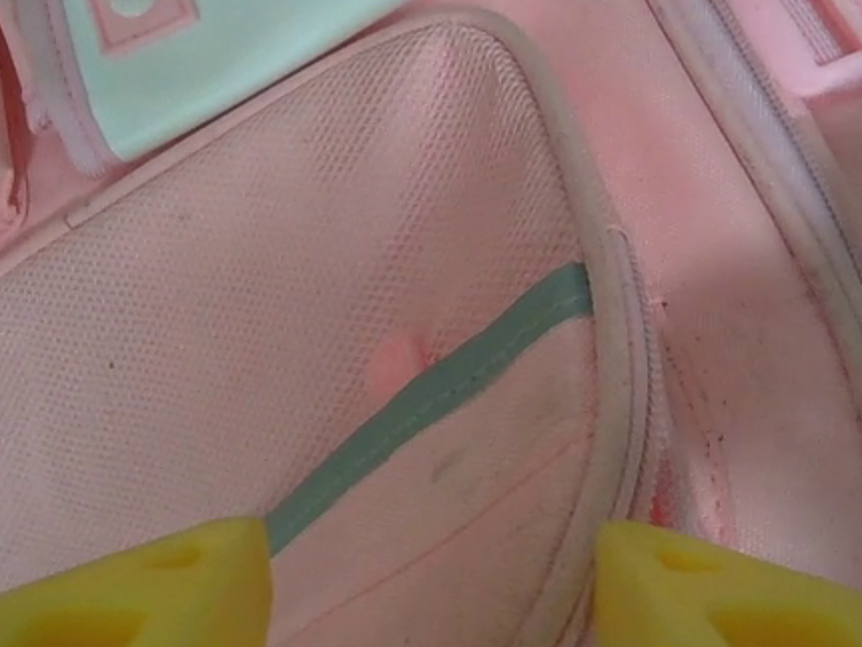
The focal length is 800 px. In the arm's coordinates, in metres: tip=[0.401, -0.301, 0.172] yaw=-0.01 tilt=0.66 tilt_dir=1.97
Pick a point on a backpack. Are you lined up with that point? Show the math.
Backpack: at (442, 177)
Spot straight below the gripper: (514, 493)
Error right in the picture ≈ -0.014 m
Error up in the picture ≈ 0.060 m
Picture right, in the arm's axes = (cos(yaw), sin(yaw)) = (cos(-0.01), sin(-0.01)) = (1.000, -0.010)
Picture up, in the arm's axes = (-sin(yaw), cos(yaw)) = (0.010, 1.000)
Move = error right × picture right + error up × picture up = -0.014 × (1.000, -0.010) + 0.060 × (0.010, 1.000) = (-0.013, 0.060) m
Target = tip + move = (0.401, -0.301) + (-0.013, 0.060) = (0.388, -0.241) m
Length of the move = √((-0.013)² + 0.060²) = 0.061 m
Lined up (within 0.02 m)? 0.061 ≥ 0.02, so no
